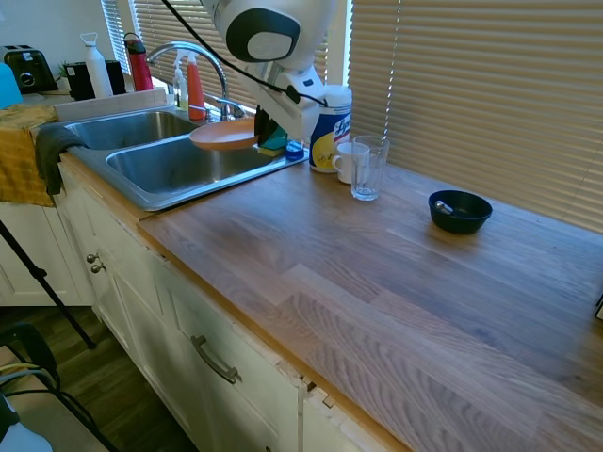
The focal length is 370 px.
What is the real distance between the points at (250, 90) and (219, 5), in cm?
20.7
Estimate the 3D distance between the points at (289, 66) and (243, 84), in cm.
15.3
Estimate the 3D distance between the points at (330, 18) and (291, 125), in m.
0.190
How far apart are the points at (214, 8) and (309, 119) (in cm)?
22.5
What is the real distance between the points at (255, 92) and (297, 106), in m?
0.117
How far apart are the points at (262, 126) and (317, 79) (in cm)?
16.5
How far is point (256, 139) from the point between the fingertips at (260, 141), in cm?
1.5
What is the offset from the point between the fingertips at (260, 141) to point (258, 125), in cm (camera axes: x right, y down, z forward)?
0.0, -2.4, -3.9
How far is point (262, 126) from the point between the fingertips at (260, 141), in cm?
4.7
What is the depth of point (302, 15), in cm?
53.6
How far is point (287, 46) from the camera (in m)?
0.551
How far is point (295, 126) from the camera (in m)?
0.682
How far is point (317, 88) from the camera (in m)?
0.645
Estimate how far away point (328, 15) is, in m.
0.555
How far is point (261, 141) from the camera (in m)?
0.784
